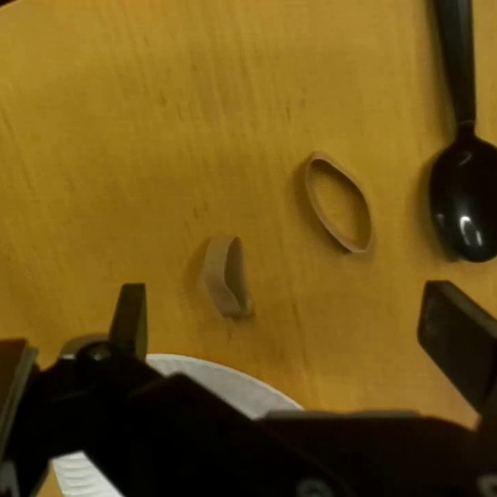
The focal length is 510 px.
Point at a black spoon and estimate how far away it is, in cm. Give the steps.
Location: (473, 194)
Endpoints: (473, 49), (473, 261)
Apparent span = 261 − 49 = 212 px
Physical span ≈ 9.4 cm
Depth = focal length × physical span / apparent span = 510 × 9.4 / 212 = 22.6 cm
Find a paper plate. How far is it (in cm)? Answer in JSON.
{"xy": [255, 399], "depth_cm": 31.0}
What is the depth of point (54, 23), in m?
0.27
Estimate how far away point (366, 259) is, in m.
0.27
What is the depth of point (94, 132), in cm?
29.0
